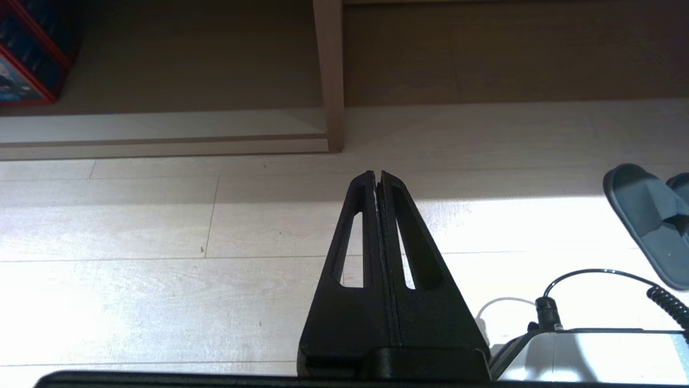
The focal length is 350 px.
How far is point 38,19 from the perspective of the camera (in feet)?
2.55

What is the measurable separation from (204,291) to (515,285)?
2.011 feet

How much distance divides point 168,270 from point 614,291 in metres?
0.88

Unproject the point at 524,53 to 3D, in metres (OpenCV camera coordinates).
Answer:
(0.487, -0.389, 0.951)

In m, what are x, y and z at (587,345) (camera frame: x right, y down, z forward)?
(0.286, 0.176, 0.410)

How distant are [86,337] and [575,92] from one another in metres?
1.22

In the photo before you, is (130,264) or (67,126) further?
(67,126)

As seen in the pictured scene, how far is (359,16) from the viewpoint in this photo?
3.368ft

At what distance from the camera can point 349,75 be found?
36.47 inches

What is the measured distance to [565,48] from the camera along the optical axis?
3.128ft

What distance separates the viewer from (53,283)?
2.309ft

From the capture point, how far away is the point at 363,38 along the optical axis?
99.0cm

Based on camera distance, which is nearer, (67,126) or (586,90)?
(67,126)

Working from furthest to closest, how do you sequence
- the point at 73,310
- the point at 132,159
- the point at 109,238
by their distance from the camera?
the point at 132,159 → the point at 109,238 → the point at 73,310

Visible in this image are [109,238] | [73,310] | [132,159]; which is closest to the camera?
[73,310]

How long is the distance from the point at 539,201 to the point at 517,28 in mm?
541

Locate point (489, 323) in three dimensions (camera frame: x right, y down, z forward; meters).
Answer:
(0.268, 0.237, 0.650)

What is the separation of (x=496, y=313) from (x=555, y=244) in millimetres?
199

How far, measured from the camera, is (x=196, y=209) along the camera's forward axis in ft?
2.53

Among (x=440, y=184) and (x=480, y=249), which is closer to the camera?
(x=480, y=249)

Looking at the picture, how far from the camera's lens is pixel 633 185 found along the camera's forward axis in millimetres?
731

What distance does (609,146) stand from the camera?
0.82 metres

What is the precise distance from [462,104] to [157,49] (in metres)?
0.78
